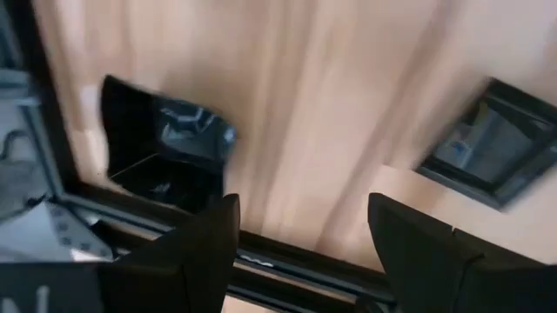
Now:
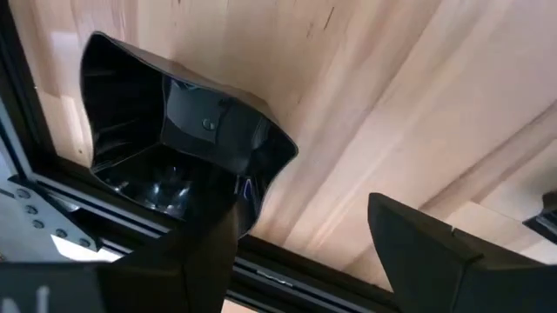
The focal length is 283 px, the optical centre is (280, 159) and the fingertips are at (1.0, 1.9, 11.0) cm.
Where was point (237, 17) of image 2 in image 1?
[197, 58]
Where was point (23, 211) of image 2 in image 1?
[55, 230]
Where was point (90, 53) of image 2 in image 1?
[105, 92]
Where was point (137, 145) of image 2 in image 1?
[141, 155]
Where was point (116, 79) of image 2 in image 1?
[123, 108]
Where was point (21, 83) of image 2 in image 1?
[58, 125]
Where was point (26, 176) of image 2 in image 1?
[58, 198]
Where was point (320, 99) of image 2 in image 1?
[257, 107]
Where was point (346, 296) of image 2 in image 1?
[329, 273]
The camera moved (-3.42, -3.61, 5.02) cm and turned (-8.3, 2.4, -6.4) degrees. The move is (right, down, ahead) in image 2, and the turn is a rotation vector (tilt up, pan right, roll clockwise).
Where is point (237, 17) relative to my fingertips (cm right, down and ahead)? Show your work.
Same point in image 1: (197, 58)
Lens distortion: small
Without the rotation = (197, 58) rotated by (8.3, -2.4, 6.4) degrees = (193, -3)
Disparity in x = 193 - 237 = -44 px
Pixels from centre = 193 - 280 = -87 px
Depth = (focal length * move right - pixels from centre * move ahead) / disparity = (283 * (-3.42) - (-87) * 5.02) / (-44) = (-967.86 - (-436.74)) / (-44) = -531.12 / (-44) = 12.1 cm
Right of the camera = (x - centre x) * depth / focal length = (237 - 280) * 12.1 / 283 = -1.8 cm
Down from the camera = (y - centre y) * depth / focal length = (17 - 159) * 12.1 / 283 = -6.1 cm
Offset = (right, down, depth) - fingertips = (-1.8, -6.1, 12.1) - (1.0, 1.9, 11.0) = (-2.8, -8.0, 1.1) cm
Between the fingers? no
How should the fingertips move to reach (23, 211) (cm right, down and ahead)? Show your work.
Same point in image 1: (55, 230)
Lens distortion: small
Without the rotation = (55, 230) rotated by (8.3, -2.4, 6.4) degrees = (35, 163)
Disparity in y = 163 - 211 = -48 px
Pixels from centre = 163 - 159 = 4 px
Depth = (focal length * move down - pixels from centre * move ahead) / disparity = (283 * (-3.61) - 4 * 5.02) / (-48) = (-1021.63 - 20.08) / (-48) = -1041.71 / (-48) = 21.7 cm
Right of the camera: about -20.1 cm
Down from the camera: about 4.1 cm
Offset = (right, down, depth) - fingertips = (-20.1, 4.1, 21.7) - (1.0, 1.9, 11.0) = (-21.1, 2.2, 10.7) cm
Between the fingers? no
